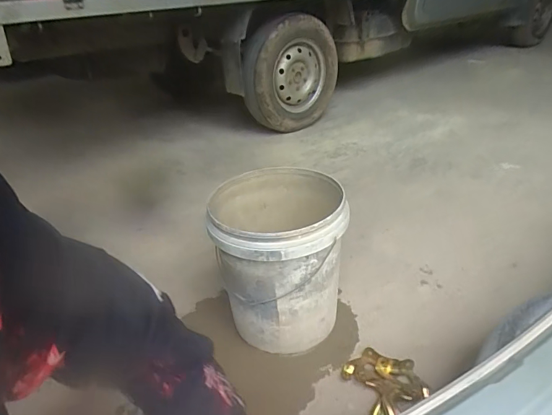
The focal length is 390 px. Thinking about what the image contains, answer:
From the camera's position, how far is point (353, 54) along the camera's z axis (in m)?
2.709

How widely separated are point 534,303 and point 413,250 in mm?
529

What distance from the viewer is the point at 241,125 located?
2588 millimetres

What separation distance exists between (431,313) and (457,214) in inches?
24.32

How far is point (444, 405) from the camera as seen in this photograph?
22.05 inches

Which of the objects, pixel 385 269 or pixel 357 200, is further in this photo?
pixel 357 200

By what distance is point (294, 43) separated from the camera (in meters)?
2.160

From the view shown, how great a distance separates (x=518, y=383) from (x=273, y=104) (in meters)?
1.984

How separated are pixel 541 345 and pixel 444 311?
1.268 feet

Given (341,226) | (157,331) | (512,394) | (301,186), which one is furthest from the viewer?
(301,186)

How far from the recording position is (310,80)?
2.305m

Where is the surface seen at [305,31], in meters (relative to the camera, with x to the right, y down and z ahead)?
(0.163, -0.977, 2.223)

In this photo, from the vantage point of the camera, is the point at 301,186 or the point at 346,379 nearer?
the point at 346,379

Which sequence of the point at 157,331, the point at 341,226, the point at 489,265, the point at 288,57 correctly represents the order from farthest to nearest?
the point at 288,57, the point at 489,265, the point at 341,226, the point at 157,331

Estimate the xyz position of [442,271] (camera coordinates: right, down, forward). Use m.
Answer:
(0.486, 0.188, 1.161)

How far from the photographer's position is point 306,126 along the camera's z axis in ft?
7.988

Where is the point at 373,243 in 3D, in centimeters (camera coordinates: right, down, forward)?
(33.2, 12.4, 134.9)

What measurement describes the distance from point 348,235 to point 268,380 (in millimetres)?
670

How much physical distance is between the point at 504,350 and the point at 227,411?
0.493 meters

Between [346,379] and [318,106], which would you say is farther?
[318,106]

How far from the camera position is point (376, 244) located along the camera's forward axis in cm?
134.1

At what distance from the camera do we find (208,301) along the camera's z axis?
1110 mm

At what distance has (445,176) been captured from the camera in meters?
1.717
